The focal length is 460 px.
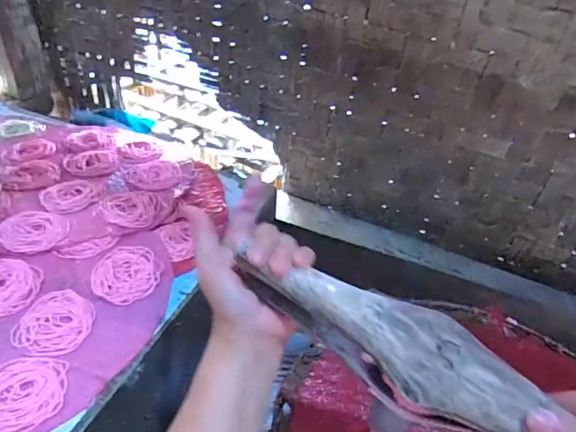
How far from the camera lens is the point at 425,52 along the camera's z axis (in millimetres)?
676

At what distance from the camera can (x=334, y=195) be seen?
0.910m

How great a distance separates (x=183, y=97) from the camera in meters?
1.188

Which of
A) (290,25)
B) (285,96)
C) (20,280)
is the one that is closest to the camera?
(20,280)

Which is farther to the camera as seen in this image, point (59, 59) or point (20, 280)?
point (59, 59)

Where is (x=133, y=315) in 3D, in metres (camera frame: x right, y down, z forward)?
(-0.168, 0.108, 0.494)

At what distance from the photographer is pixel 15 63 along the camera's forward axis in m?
1.007

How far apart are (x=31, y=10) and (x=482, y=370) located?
3.612 feet

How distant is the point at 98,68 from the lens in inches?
40.75

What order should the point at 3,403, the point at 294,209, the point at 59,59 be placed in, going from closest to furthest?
the point at 3,403
the point at 294,209
the point at 59,59

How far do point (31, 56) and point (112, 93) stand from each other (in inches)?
7.39

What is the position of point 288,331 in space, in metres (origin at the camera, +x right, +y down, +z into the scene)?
(0.000, 0.088, 0.348)

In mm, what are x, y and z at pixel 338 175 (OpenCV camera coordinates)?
(97, -78, 880)

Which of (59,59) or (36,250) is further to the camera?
(59,59)

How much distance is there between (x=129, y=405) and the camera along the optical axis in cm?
47.0

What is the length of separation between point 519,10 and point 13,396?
2.356 feet

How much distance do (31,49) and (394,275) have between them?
93.0cm

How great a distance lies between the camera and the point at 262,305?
0.347m

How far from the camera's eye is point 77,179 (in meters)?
0.663

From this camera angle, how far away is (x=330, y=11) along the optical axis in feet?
2.339

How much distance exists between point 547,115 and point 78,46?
0.946 metres

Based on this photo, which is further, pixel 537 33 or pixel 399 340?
pixel 537 33

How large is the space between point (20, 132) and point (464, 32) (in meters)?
0.710
